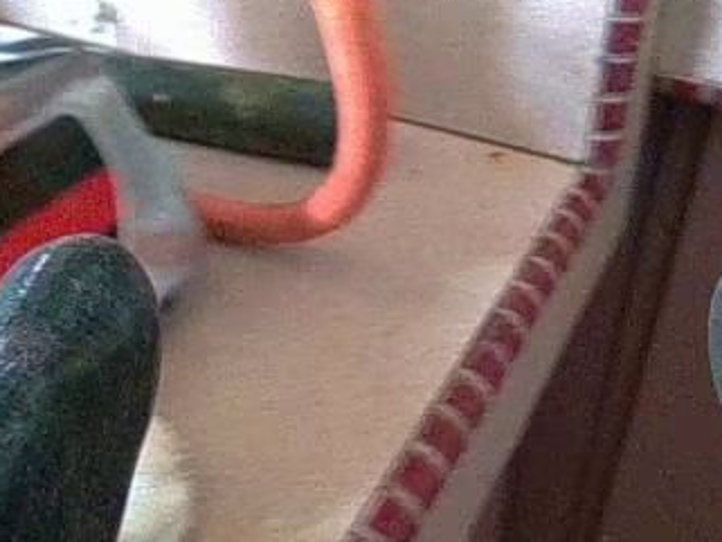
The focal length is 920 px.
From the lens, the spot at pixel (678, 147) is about 51.7 centimetres away.
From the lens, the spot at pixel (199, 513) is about 28.3 centimetres away.
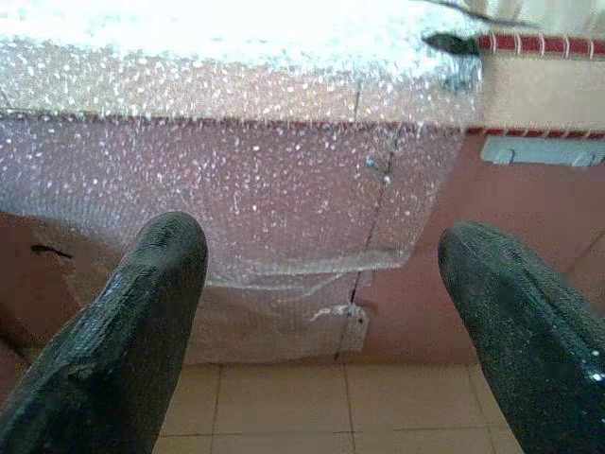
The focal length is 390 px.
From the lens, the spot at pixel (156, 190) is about 33.9 centimetres away.
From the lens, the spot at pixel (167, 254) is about 7.8 centimetres away.
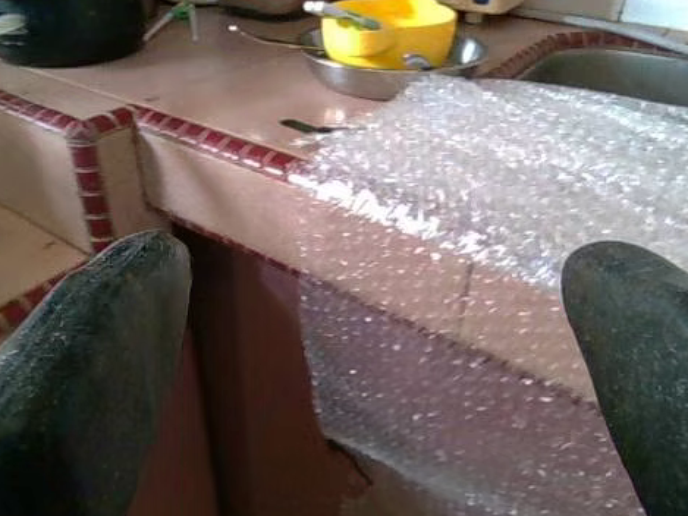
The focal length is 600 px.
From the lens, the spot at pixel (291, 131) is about 39.6 centimetres away.
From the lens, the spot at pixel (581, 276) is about 9.5 centimetres away.
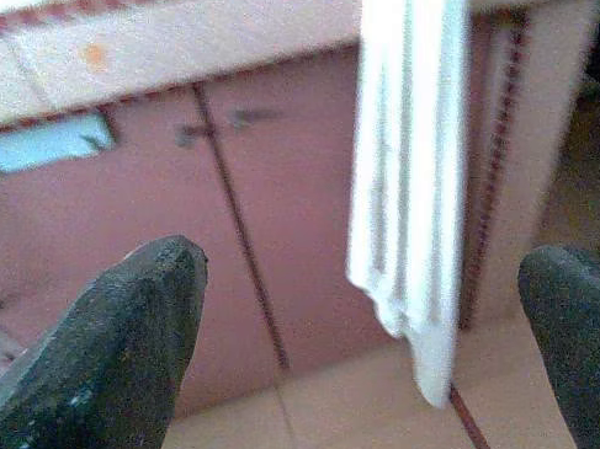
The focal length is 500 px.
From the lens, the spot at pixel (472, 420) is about 84.5 centimetres away.
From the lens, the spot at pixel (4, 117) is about 42.8 centimetres away.
